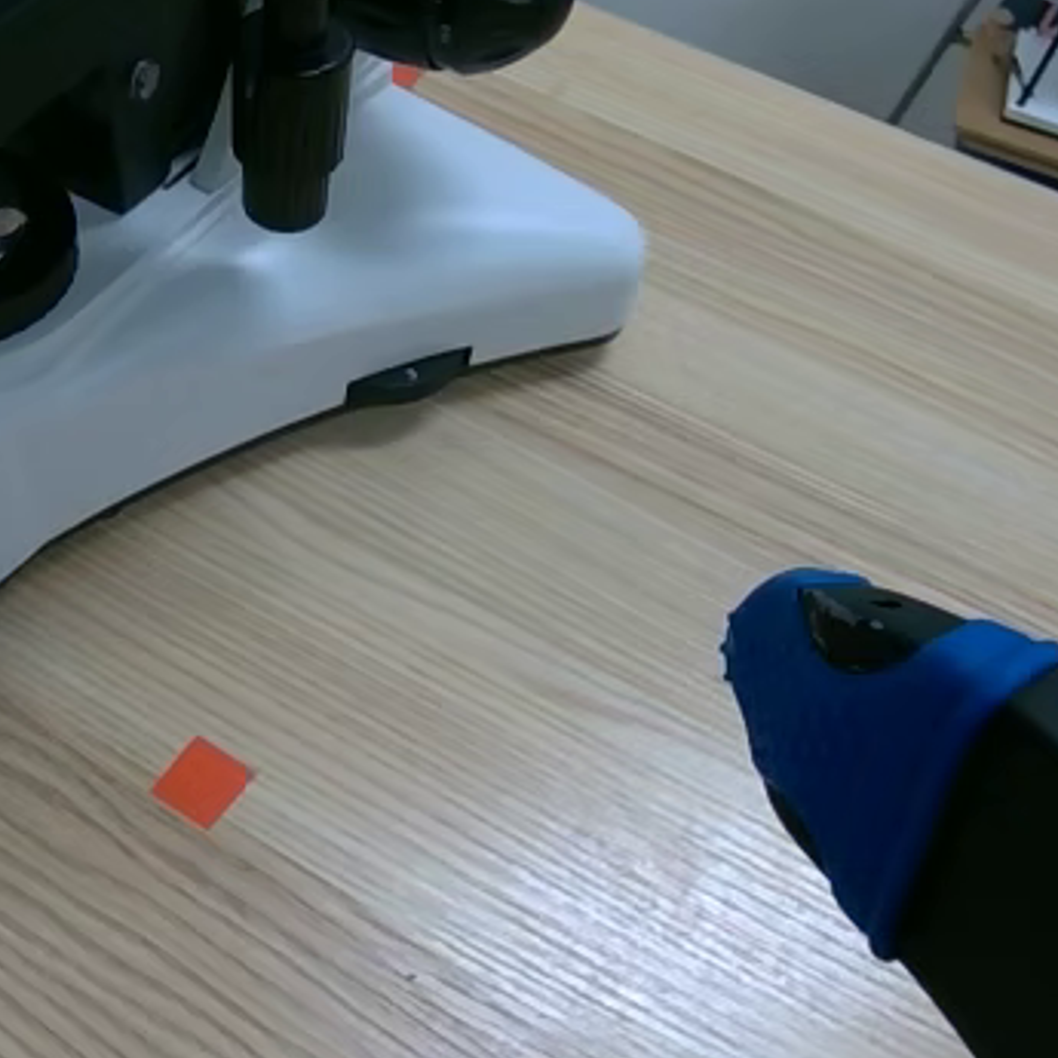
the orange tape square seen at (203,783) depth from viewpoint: 12 inches
